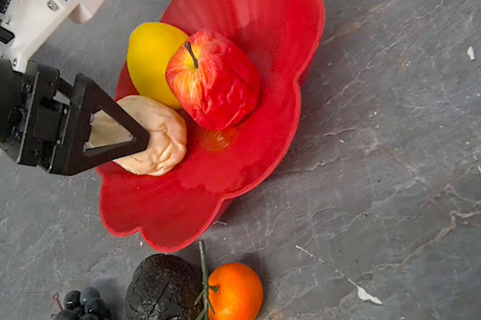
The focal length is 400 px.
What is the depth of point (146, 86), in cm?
37.3
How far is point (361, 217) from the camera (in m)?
0.25
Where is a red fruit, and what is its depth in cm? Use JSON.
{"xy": [210, 73], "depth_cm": 30.1}
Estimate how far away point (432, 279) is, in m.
0.22
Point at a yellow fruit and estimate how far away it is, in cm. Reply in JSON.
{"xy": [155, 40], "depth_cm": 35.9}
